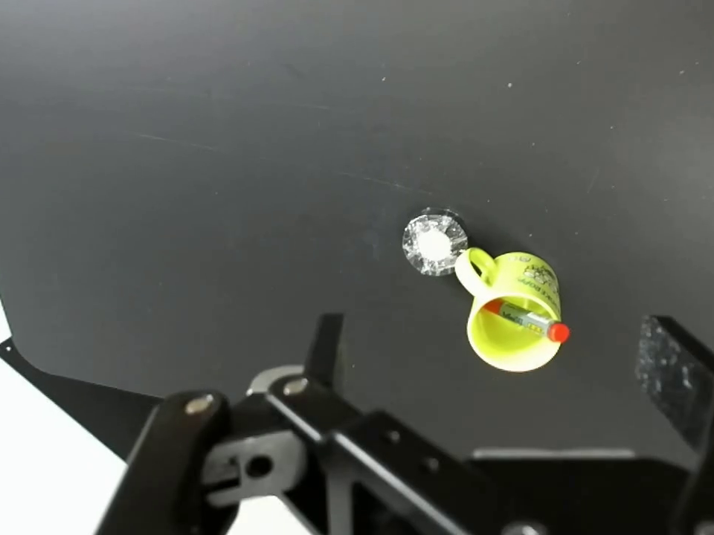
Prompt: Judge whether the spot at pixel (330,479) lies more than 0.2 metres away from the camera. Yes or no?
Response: no

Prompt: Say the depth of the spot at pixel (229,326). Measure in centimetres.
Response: 73.3 centimetres, roughly.

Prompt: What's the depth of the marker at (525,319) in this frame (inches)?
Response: Depth: 19.8 inches.

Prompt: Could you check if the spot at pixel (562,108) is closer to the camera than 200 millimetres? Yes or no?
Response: no

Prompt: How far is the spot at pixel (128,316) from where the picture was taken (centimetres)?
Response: 77.8 centimetres or so.

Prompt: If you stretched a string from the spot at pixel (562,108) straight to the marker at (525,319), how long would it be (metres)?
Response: Straight line: 0.199 metres.

